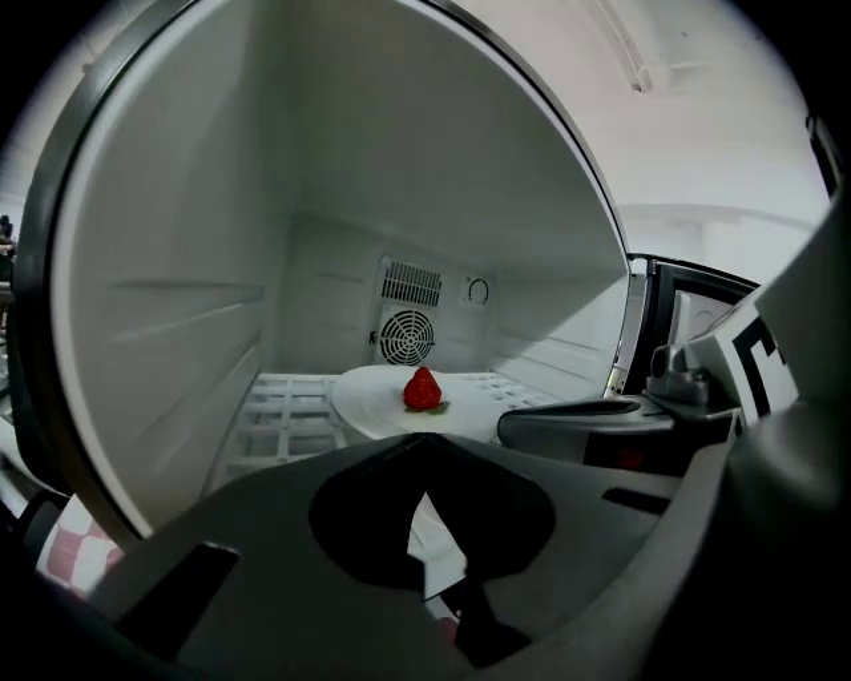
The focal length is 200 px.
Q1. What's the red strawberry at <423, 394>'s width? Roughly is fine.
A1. 3 centimeters

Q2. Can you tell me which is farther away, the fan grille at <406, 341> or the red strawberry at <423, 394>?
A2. the fan grille

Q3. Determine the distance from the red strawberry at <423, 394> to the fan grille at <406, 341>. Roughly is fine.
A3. 11 centimeters

